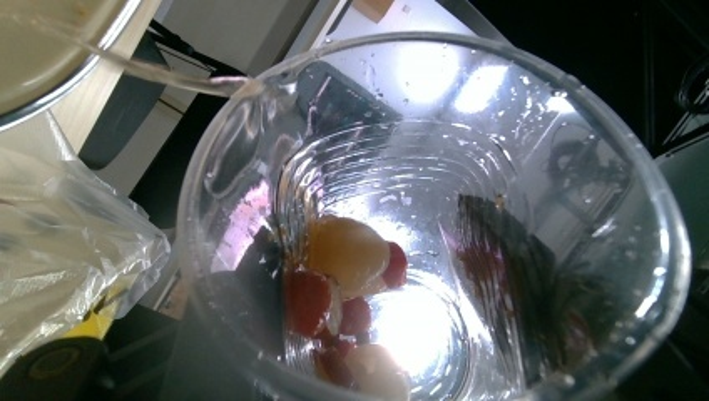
Estimate how far from the lens the surface at 127,42 is. Report lengths in cm. Roughly is fine. About 37 cm.
What's the camera's distance to the surface at 316,20? Report lengths in cm. Roughly is fine. About 151 cm.
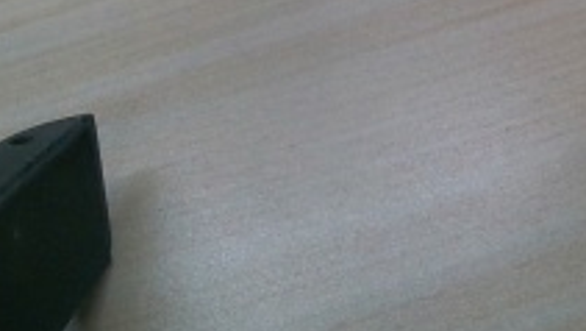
Estimate how far from the lens the surface at 37,26 is. Report lengths in cm. Roughly is fine. About 13 cm.
What's the camera's distance to the surface at 298,329? Report lengths in cm. Roughly is fine. About 11 cm.
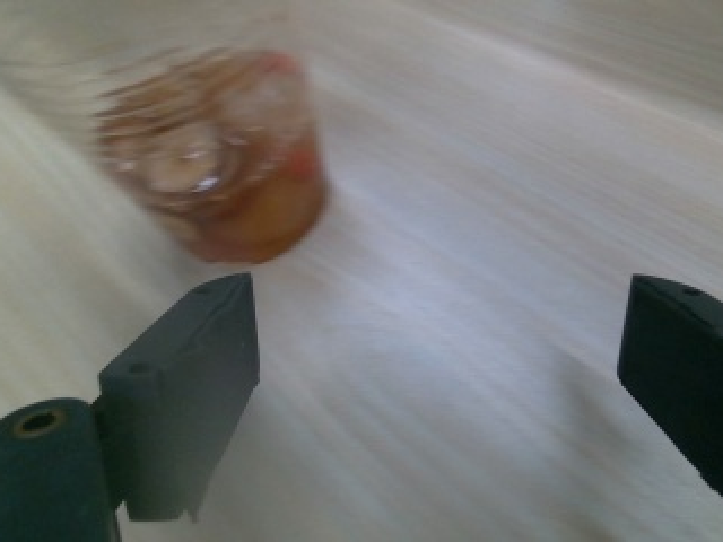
Estimate how far from the lens the surface at 626,418 is. Report lengths in cm. Roughly is fine. About 11 cm.
What's the camera's distance to the surface at 611,254? Report lengths in cm. Roughly is fine. About 13 cm.
